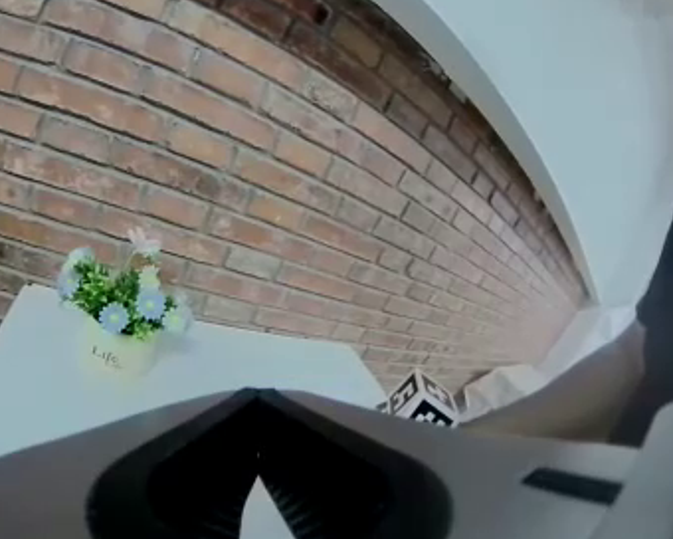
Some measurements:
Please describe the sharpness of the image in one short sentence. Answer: The image is somewhat soft and blurry, with little fine detail.
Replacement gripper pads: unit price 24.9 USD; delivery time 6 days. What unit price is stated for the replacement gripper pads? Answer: 24.9 USD
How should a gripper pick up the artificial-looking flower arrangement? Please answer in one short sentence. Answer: It should grasp the pot gently and keep it upright, avoiding the blossoms.
Ranking the brick wall seen at (204, 100) and point (101, 292) by distance from the camera, which comes out farther? Answer in a sentence. Answer: As for the brick wall seen at (204, 100) and point (101, 292), the farther away is the brick wall seen at (204, 100).
quick check: point (10, 129) or point (341, 280) closer to cam? Answer in a sentence. Answer: When point (10, 129) and point (341, 280) are compared by distance to the camera, the closer is point (10, 129).
Quick one: point (163, 211) or point (478, 365), which is farther out from the camera? Answer in a sentence. Answer: Between point (478, 365) and point (163, 211), the object deeper in the scene is point (478, 365).
Find the distance between point (489, 232) and the camera. In millimetres, please. Tell me briefly. Answer: The distance between the lens and point (489, 232) is 984 millimetres.
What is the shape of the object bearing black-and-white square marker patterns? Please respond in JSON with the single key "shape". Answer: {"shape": "cube"}
